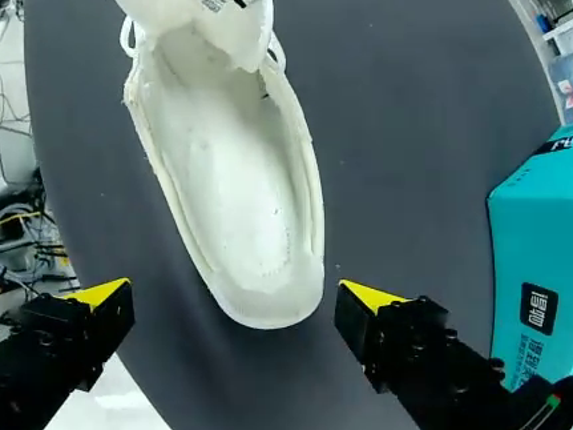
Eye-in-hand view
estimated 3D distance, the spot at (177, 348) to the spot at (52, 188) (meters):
0.187
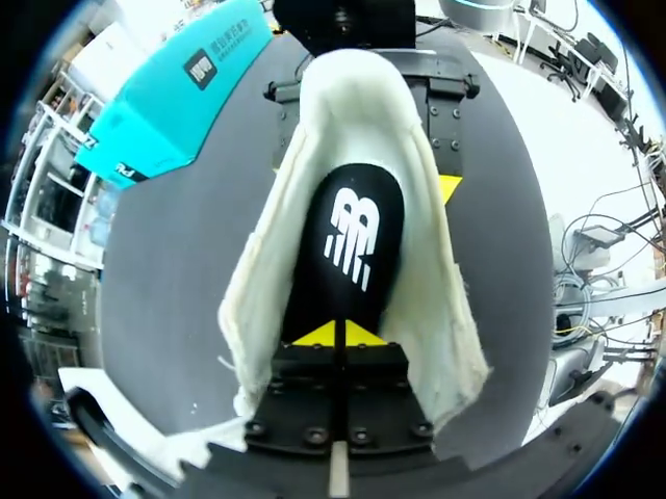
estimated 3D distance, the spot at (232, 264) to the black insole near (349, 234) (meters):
0.118
